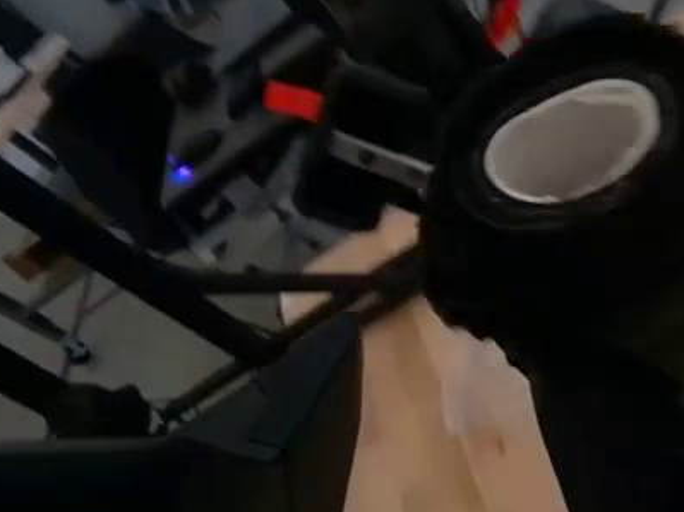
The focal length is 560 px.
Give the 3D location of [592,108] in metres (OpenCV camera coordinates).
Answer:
(0.050, -0.029, 0.105)

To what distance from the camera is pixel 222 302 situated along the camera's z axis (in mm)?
794

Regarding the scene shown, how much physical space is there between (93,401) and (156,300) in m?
0.210

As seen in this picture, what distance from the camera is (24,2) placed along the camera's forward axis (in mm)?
4383

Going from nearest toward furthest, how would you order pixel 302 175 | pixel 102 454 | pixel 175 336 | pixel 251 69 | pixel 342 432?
pixel 102 454 → pixel 342 432 → pixel 302 175 → pixel 251 69 → pixel 175 336

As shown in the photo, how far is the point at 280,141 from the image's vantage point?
3.418ft

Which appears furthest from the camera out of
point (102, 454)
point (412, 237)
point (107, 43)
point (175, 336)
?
point (175, 336)

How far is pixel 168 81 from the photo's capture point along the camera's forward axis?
132.8 cm

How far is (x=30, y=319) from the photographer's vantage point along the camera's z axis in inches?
113.95

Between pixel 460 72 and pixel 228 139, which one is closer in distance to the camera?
pixel 460 72

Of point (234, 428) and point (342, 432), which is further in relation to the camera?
point (342, 432)

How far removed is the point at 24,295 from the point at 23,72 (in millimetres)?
1137

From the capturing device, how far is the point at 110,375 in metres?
2.794

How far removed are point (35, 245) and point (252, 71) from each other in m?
2.090

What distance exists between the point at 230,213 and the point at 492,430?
1364 mm

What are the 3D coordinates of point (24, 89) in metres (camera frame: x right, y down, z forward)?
(-1.504, -0.795, 2.740)

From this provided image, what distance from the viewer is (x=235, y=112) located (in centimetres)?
111.7

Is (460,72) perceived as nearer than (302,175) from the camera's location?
No

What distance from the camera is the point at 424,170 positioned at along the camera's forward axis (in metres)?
0.209

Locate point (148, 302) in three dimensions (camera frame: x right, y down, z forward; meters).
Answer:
(-0.224, 0.053, 0.671)

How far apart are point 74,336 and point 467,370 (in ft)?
9.611

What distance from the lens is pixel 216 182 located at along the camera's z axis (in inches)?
42.86

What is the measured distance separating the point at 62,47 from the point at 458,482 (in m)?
3.258
